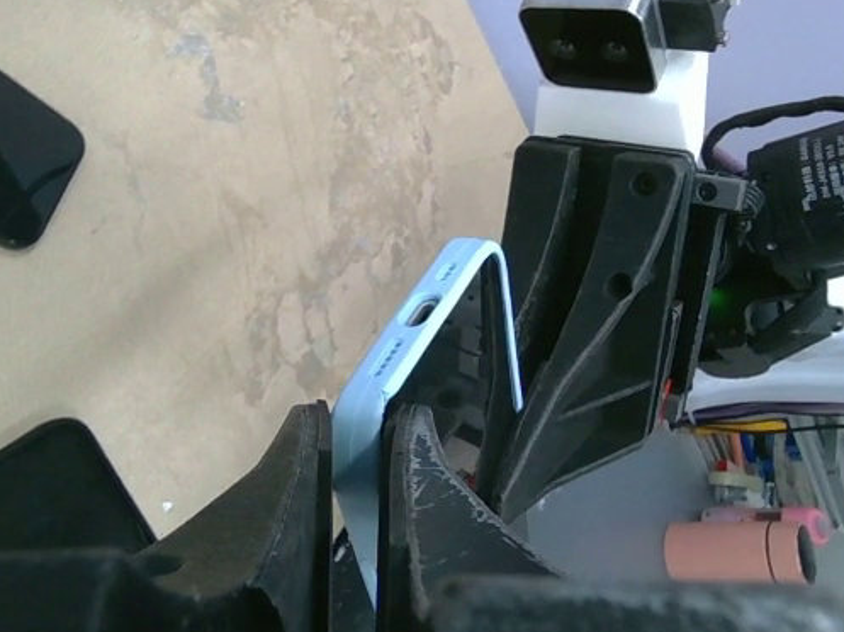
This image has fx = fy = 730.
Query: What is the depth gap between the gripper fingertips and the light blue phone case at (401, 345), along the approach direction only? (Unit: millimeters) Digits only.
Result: 10
